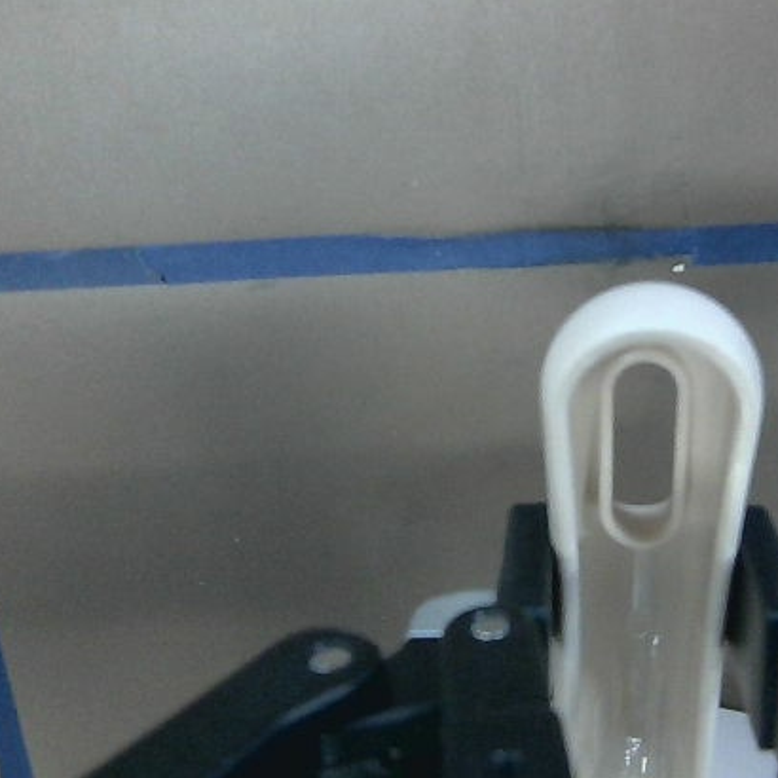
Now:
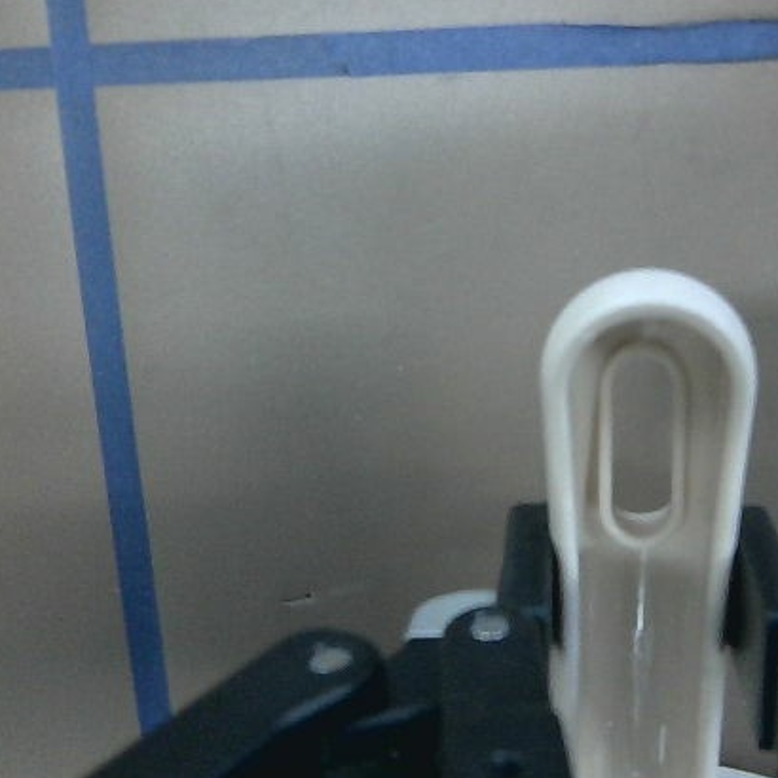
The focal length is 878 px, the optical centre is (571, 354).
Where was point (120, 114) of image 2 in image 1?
out of view
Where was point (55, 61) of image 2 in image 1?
out of view
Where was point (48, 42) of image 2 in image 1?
out of view
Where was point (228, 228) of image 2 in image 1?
[65, 426]
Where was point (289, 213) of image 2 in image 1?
[123, 410]
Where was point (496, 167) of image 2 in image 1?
[316, 364]
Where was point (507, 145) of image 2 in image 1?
[325, 344]
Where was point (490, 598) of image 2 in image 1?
on the gripper
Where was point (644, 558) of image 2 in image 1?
moved
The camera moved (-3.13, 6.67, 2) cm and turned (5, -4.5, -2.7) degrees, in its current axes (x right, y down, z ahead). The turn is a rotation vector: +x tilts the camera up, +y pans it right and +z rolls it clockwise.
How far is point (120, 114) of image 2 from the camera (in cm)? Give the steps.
Match in image 1: out of view, so can't triangulate
Depth by eye ≈ 22.4 cm
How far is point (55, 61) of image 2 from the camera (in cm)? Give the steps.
Match in image 1: out of view, so can't triangulate
Depth by eye ≈ 22.3 cm
